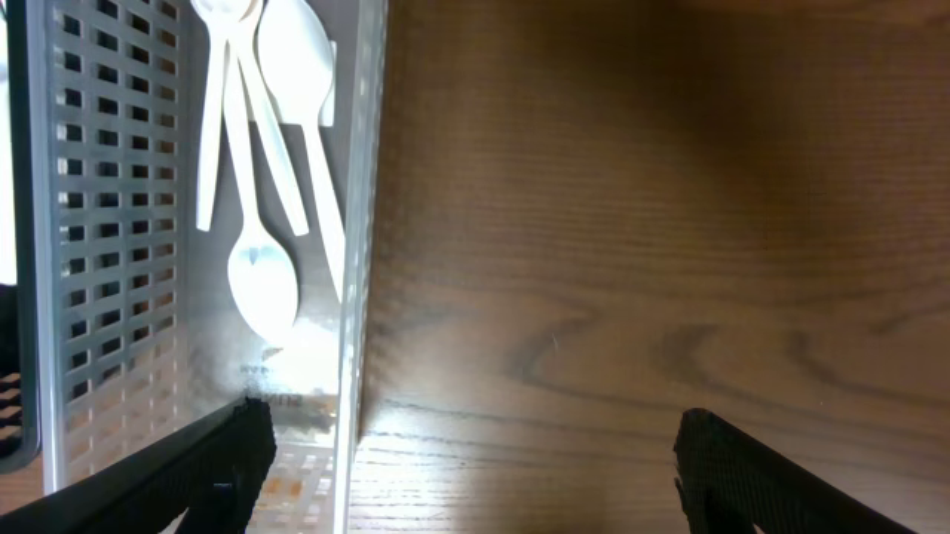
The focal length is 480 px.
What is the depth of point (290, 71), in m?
0.254
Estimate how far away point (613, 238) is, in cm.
28.0
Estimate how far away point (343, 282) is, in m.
0.273
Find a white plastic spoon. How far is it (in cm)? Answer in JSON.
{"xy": [218, 24], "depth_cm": 24.3}
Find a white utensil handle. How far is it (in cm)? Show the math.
Location: (328, 208)
Opposite edges: (309, 123), (342, 278)
Size in the image = √((342 - 309)² + (278 - 123)²) = 158 px
True size ≈ 8.7 cm
Distance = focal length × true size / size in the image = 480 × 8.7 / 158 = 26.4 cm
